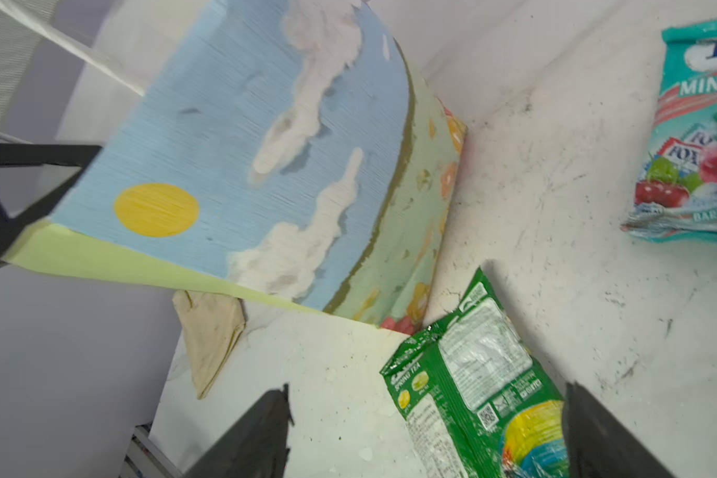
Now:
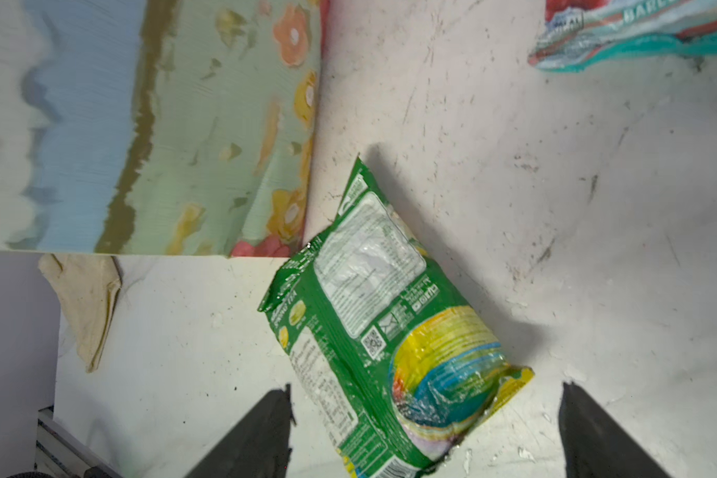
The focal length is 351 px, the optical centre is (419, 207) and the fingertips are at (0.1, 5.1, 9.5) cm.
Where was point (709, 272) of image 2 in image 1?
out of view
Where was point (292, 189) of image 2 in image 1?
[426, 283]
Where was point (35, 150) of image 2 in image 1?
[329, 248]
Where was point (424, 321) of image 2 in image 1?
[529, 407]
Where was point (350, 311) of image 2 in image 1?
[469, 387]
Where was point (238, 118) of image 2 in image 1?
[412, 233]
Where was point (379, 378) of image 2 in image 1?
[491, 446]
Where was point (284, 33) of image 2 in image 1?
[444, 178]
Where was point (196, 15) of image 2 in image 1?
[410, 174]
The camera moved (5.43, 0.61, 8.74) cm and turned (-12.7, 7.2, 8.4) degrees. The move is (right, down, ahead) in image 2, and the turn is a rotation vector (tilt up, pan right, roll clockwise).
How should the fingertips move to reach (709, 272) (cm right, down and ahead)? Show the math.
Match in image 1: out of view, so can't triangulate
Depth by eye ~ 13.8 cm
Right of the camera ~ 11.5 cm
Down from the camera ~ 2.4 cm
From the fingertips = (right, down, depth) - fingertips = (11.5, 2.4, 13.8) - (0.1, 5.1, 9.5) = (11.4, -2.7, 4.3) cm
Between the fingers? no
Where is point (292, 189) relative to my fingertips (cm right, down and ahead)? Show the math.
Match in image 1: (426, 283)
Lens distortion: small
Without the rotation = (426, 283) rotated by (12.7, -7.2, -8.4) degrees = (387, 206)
Disparity in x = 387 - 292 = 95 px
Pixels from centre = 387 - 419 = -32 px
Depth = (focal length * move right - pixels from centre * move ahead) / disparity = (351 * 5.43 - (-32) * 8.74) / 95 = (1905.93 - (-279.68)) / 95 = 2185.61 / 95 = 23.0 cm
Right of the camera = (x - centre x) * depth / focal length = (292 - 419) * 23.0 / 351 = -8.3 cm
Down from the camera = (y - centre y) * depth / focal length = (189 - 207) * 23.0 / 351 = -1.2 cm
From the fingertips = (right, down, depth) - fingertips = (-8.3, -1.2, 23.0) - (0.1, 5.1, 9.5) = (-8.4, -6.3, 13.5) cm
Between the fingers? no
